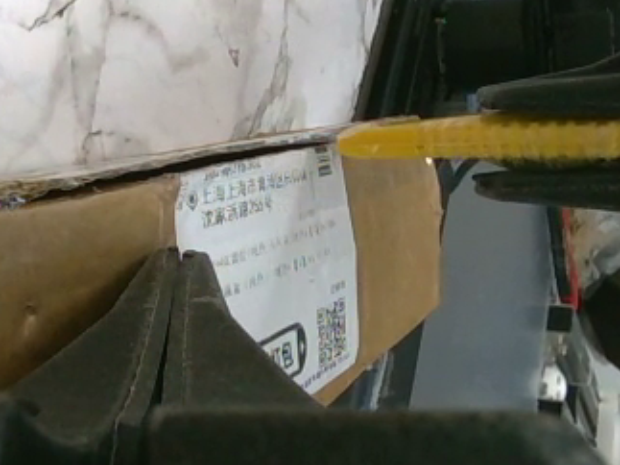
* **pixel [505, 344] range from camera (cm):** 72.4
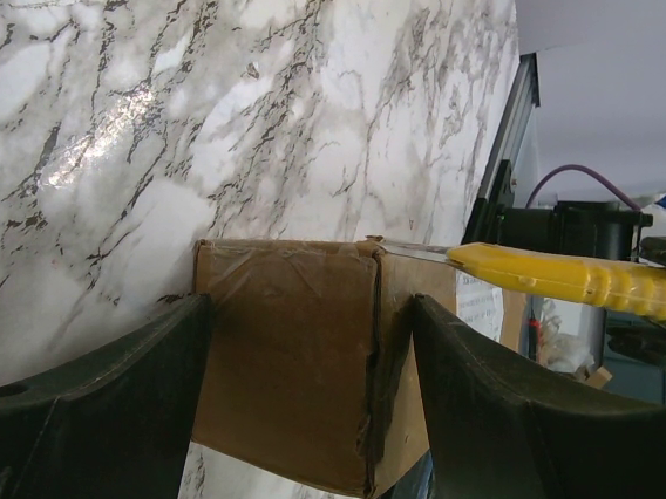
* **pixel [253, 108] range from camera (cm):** 17.9
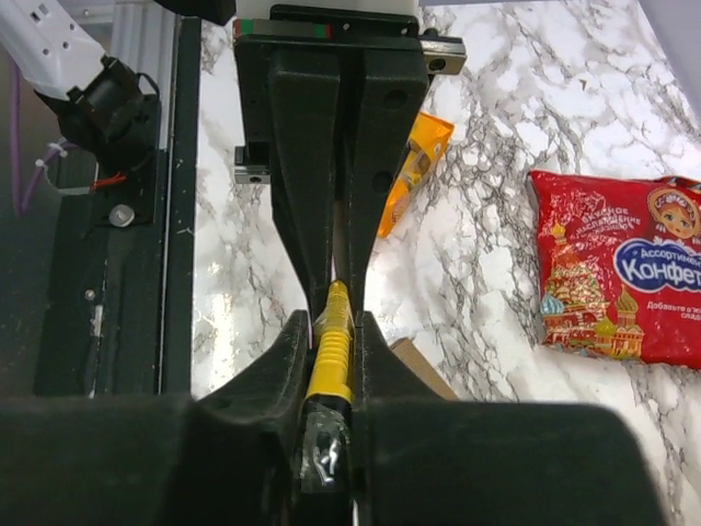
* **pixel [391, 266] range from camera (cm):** 51.1
